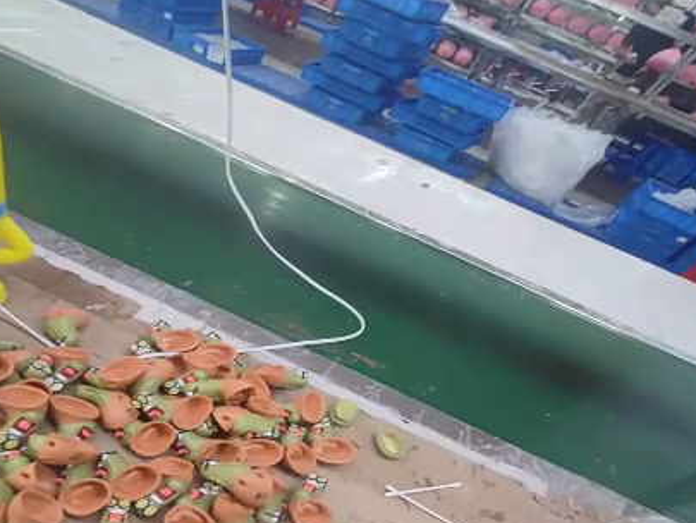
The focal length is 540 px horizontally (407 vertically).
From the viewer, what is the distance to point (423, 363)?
0.574 meters

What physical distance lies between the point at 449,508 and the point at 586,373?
375 millimetres

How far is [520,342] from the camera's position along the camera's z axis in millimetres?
694

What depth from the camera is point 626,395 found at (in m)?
0.682

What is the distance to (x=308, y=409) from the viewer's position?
405 millimetres

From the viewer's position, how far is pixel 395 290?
0.690m

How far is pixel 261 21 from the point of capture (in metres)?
4.946

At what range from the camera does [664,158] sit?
5898mm

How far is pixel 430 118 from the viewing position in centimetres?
356.3

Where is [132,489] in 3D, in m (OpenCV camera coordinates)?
(-0.133, 0.183, 0.286)

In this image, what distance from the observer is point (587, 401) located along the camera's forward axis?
24.95 inches

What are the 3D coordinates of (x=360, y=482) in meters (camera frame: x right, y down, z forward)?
(0.013, 0.220, 0.378)

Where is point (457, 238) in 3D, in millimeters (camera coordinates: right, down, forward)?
(163, -37, 913)
